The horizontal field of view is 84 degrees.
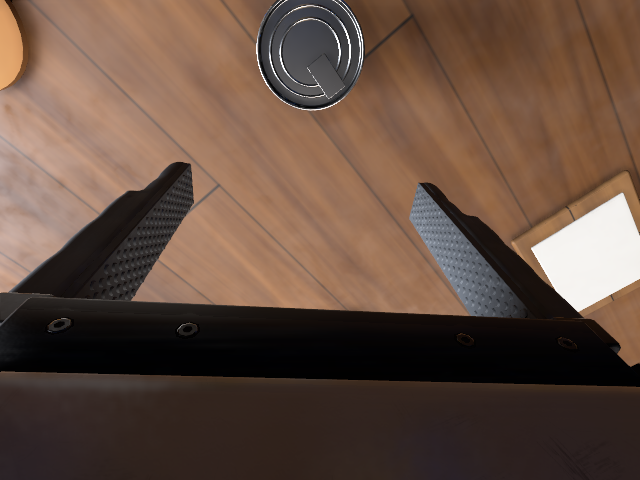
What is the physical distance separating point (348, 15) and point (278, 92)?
6.2 cm

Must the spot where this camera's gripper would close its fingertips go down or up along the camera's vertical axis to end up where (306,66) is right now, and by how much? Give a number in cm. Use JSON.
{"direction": "up", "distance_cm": 8.3}

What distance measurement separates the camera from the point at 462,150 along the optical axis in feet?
1.205

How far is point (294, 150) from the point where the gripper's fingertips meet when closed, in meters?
0.164

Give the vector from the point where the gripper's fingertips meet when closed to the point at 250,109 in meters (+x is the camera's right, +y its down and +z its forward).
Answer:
(-0.058, -0.096, 0.129)

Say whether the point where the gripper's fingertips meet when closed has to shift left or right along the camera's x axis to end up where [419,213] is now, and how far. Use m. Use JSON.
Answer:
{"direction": "right", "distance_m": 0.064}

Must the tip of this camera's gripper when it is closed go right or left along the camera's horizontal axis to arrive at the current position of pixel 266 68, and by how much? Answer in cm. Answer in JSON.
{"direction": "left", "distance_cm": 2.6}

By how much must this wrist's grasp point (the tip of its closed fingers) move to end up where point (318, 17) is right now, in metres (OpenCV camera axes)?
(0.007, -0.107, 0.007)

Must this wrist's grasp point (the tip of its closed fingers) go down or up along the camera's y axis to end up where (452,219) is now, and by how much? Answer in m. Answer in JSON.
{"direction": "down", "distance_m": 0.018}

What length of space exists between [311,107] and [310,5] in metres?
0.057

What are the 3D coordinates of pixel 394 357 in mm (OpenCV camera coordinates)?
(15, 23, 70)

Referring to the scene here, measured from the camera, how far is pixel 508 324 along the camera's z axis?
3.27 inches

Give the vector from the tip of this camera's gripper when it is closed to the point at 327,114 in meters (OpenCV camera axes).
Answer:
(0.015, -0.094, 0.136)

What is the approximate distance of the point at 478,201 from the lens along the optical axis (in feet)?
1.302

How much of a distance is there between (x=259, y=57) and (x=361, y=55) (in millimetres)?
64

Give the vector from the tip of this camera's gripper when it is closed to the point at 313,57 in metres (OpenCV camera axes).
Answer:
(0.004, -0.088, 0.017)

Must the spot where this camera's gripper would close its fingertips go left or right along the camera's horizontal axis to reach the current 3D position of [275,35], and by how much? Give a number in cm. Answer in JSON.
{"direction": "left", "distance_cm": 1.9}

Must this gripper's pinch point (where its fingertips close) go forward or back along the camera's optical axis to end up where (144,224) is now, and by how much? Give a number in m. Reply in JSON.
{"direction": "back", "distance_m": 0.071}

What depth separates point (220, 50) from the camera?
31.0 cm

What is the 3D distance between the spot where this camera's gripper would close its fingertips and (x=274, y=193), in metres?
0.177
